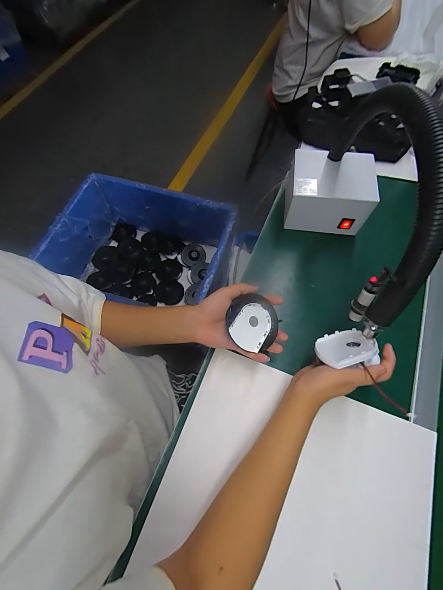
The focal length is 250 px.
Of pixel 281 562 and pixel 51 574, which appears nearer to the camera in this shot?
pixel 51 574

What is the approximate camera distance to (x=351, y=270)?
0.495 m

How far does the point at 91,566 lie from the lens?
224mm

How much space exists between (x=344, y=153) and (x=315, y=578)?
0.687 meters

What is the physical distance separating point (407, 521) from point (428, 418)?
15.4 centimetres

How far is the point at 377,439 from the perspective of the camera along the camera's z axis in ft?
1.283

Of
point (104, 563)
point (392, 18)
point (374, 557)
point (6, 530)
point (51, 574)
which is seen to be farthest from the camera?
point (392, 18)

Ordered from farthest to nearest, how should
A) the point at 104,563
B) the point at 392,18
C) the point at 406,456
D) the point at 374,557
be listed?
the point at 392,18 > the point at 406,456 > the point at 374,557 > the point at 104,563

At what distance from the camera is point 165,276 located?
0.947m

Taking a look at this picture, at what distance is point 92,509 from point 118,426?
0.082 meters

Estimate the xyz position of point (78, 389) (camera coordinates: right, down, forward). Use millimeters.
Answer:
(-148, 99, 259)

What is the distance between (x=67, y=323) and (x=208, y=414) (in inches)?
10.98

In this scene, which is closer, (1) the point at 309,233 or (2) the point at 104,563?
(2) the point at 104,563

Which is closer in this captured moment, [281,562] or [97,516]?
[97,516]

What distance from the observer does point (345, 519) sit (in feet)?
1.144

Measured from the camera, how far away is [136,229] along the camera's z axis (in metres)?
1.049

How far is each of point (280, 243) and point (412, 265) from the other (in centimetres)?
31.2

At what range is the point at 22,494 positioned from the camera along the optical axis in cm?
17.3

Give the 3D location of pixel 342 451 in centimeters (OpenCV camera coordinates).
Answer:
(19.0, 24.6, 39.0)

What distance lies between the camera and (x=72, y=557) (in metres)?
0.203

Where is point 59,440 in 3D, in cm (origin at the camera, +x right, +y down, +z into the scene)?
(-14.0, 12.6, 21.5)

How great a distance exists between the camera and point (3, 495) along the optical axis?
16.4 cm

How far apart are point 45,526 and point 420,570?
17.67 inches
